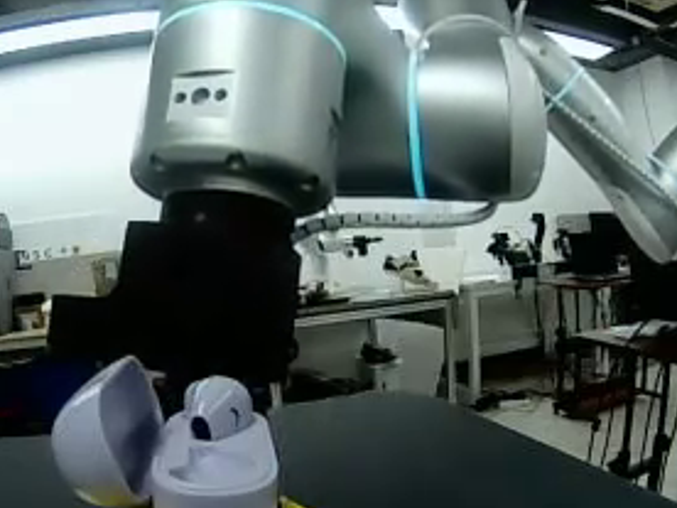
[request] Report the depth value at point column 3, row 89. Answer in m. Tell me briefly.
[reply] About 2.7m.
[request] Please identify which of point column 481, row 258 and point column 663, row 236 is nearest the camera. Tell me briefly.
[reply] Point column 663, row 236 sits closer.
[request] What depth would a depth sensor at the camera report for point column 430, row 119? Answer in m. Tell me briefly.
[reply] 0.3m from the camera.
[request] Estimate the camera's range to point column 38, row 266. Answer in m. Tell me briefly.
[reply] It's 2.6m away.
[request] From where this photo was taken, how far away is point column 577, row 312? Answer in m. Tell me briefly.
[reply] The camera is 3.0m from point column 577, row 312.
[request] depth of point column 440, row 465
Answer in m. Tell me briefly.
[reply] I'd say 0.5m.
